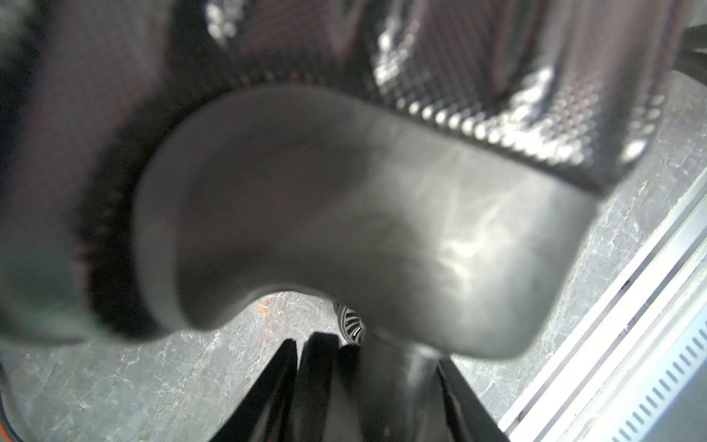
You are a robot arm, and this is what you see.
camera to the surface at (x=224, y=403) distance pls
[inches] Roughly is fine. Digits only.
10
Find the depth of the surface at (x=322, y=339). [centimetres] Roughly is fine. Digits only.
8
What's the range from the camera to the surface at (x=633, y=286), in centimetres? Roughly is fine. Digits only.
27
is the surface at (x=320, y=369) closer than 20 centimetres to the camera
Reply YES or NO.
YES
